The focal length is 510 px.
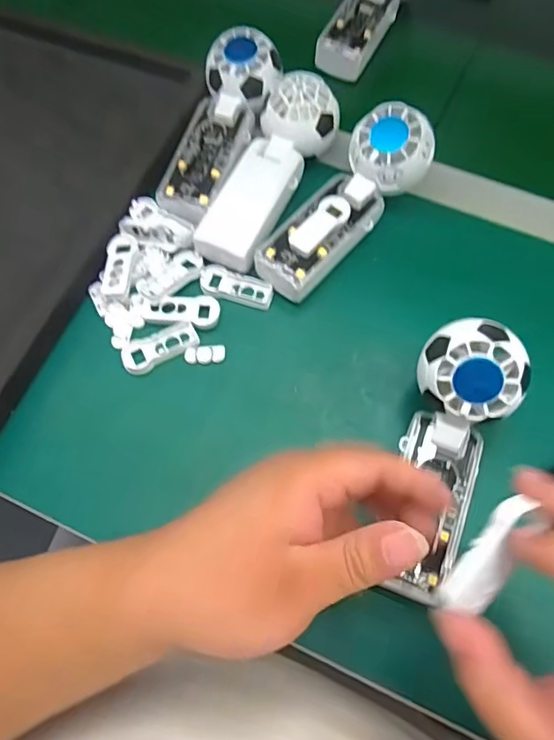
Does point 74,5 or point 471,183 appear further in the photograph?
point 74,5

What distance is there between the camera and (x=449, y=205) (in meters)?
0.420

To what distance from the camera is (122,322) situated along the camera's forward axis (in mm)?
382

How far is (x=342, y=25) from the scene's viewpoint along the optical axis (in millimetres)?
477

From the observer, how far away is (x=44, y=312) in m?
0.357

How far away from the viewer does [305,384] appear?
1.218ft

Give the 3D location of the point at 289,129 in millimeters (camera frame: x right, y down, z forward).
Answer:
(10, -190, 406)

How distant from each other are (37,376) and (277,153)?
247mm

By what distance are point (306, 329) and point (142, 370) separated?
0.408 feet

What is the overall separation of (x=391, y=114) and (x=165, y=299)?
0.218 m

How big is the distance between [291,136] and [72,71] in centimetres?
21.8

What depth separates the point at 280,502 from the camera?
0.734ft

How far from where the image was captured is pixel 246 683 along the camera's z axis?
12.02 inches

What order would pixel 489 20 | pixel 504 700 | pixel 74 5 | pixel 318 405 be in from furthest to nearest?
pixel 489 20 > pixel 74 5 > pixel 318 405 > pixel 504 700

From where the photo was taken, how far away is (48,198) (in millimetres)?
405

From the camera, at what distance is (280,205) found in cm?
40.1

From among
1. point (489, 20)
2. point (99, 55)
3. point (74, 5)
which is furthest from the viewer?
point (489, 20)

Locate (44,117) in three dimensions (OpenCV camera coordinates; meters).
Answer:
(-0.201, -0.218, 0.444)

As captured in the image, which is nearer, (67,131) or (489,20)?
(67,131)

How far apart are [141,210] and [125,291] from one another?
7.3 cm

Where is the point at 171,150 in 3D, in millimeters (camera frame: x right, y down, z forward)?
(-84, -176, 412)

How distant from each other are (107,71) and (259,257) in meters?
0.250

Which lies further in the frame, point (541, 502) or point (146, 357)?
point (146, 357)
